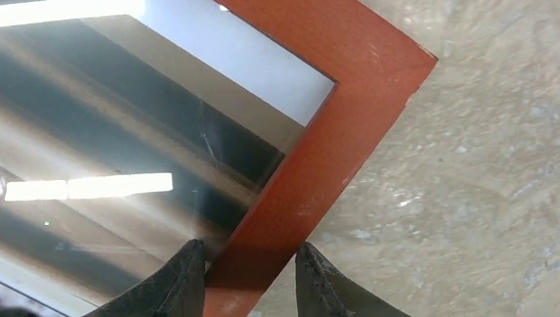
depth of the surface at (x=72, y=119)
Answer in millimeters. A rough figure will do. About 138 mm.
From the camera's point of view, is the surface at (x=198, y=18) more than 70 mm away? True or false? true
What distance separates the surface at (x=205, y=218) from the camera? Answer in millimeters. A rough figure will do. About 150 mm from the camera.
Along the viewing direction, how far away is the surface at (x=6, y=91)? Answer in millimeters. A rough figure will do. The surface at (x=6, y=91) sits about 134 mm away.
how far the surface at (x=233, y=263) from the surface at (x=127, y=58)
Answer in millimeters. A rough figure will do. Around 78 mm.
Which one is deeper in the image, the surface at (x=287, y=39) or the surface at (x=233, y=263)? My answer is the surface at (x=233, y=263).
